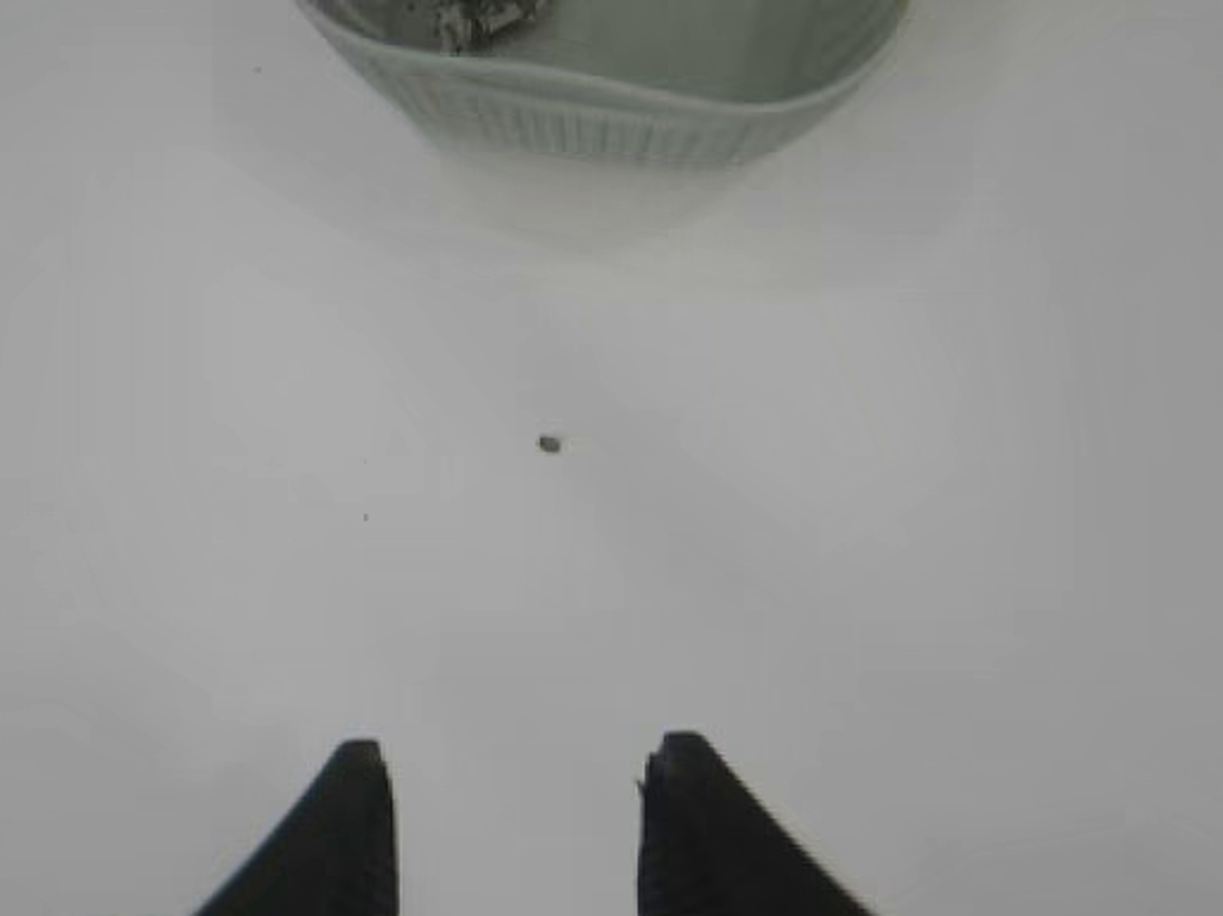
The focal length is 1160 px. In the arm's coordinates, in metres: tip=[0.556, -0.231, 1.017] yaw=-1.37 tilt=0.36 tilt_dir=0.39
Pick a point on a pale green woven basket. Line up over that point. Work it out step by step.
Pale green woven basket: pixel (762, 48)
Where the gripper would land: (550, 552)
Error right in the image ≈ 0.062 m
Error up in the image ≈ 0.146 m
Image right, in the arm's axes = (cos(yaw), sin(yaw)) = (cos(-1.37), sin(-1.37)) = (0.199, -0.980)
Image up, in the arm's axes = (-sin(yaw), cos(yaw)) = (0.980, 0.199)
Move = error right × image right + error up × image up = 0.062 × (0.199, -0.980) + 0.146 × (0.980, 0.199) = (0.155, -0.032) m
Goal = tip + move = (0.556, -0.231) + (0.155, -0.032) = (0.711, -0.263) m
Distance to move = √(0.155² + (-0.032)²) = 0.158 m
Lined up to begin with (within 0.02 m)? 0.158 ≥ 0.02, so no
